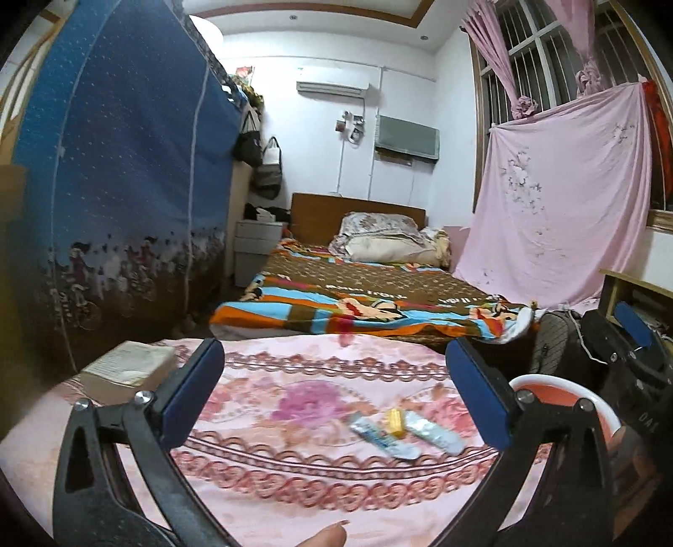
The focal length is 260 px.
- Find the distance between the surface at (262, 91) and the camera. Give it in feet.
- approximately 7.7 ft
- Compute the depth of the surface at (539, 284) in camera coordinates. Give it in feet.
- approximately 3.6 ft
- Depth estimate for the surface at (473, 282), please. Give it in feet.
- approximately 5.3 ft
- What is the distance between the surface at (539, 284) and the surface at (143, 442), measured point to point in feet?
- approximately 5.2 ft
- Of the surface at (480, 101) and the surface at (194, 270), which has the smaller depth?
- the surface at (194, 270)
- Distance from the surface at (256, 464) to the surface at (262, 91) in feet?
- approximately 10.4 ft
- What depth would a depth sensor at the camera report for the surface at (256, 464) in feet?
- approximately 0.5 ft
